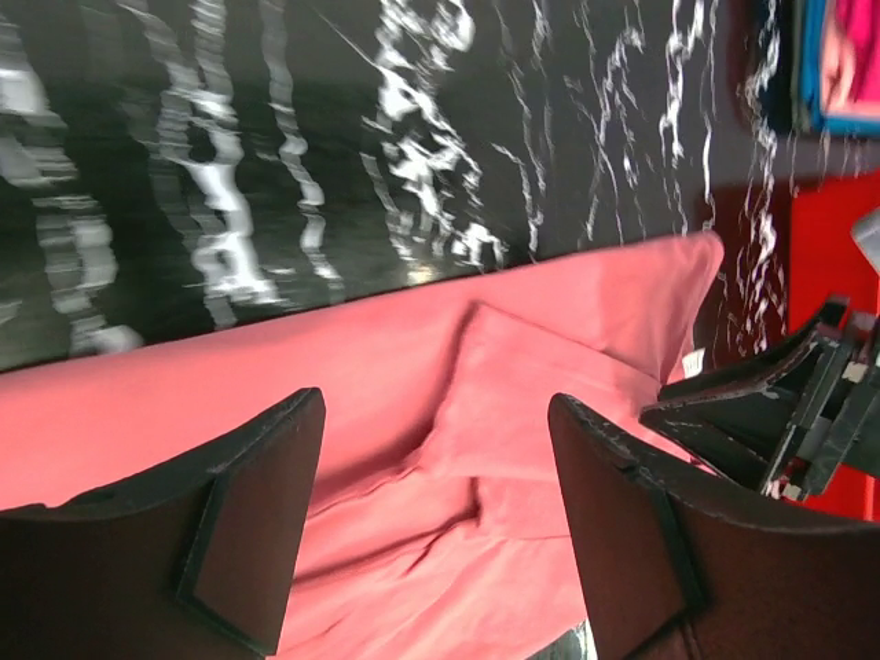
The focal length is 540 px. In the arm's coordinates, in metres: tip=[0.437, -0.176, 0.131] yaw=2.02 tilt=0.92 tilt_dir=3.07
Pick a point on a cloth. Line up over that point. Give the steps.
Cloth: pixel (435, 553)
Where the gripper would land: (299, 354)
Offset right in the image ≈ 0.074 m
Offset up in the image ≈ -0.116 m
Image right, in the arm's axes = (cos(yaw), sin(yaw)) = (cos(2.02), sin(2.02)) = (-0.434, 0.901)
Image up, in the arm's axes = (-sin(yaw), cos(yaw)) = (-0.901, -0.434)
Move = offset right × image right + offset up × image up = 0.074 × (-0.434, 0.901) + (-0.116) × (-0.901, -0.434) = (0.072, 0.117) m
Goal = tip + move = (0.437, -0.176) + (0.072, 0.117) = (0.509, -0.059) m
Length of the move = √(0.072² + 0.117²) = 0.137 m
Already lined up (within 0.02 m)? 0.137 ≥ 0.02, so no
